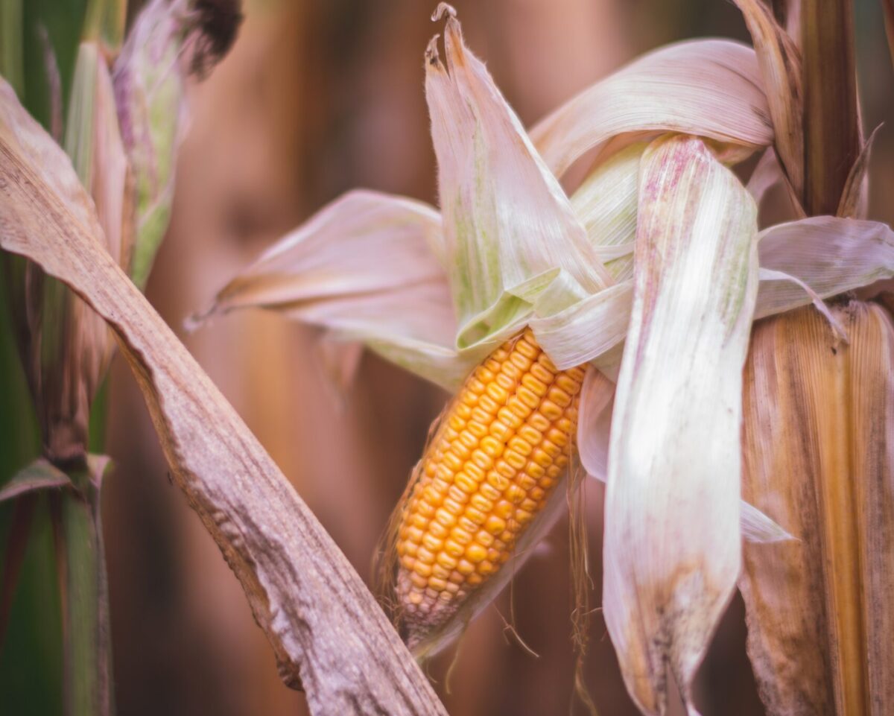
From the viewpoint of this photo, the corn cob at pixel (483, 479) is fifteen inches away.
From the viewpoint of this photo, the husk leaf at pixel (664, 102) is fifteen inches away.
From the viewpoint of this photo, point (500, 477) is fifteen inches away.
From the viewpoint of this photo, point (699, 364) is fourteen inches away.
